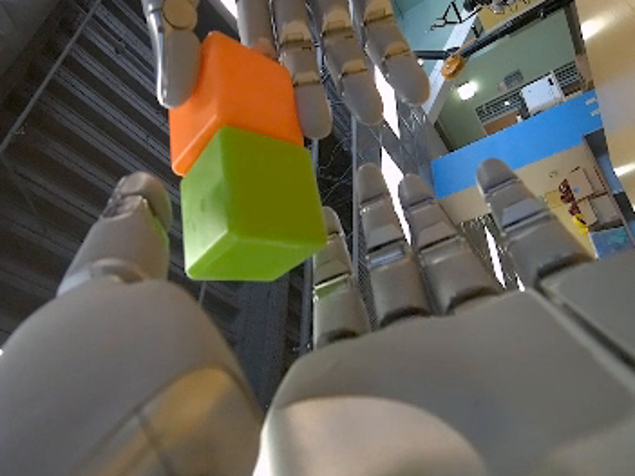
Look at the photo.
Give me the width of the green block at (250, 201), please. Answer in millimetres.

57

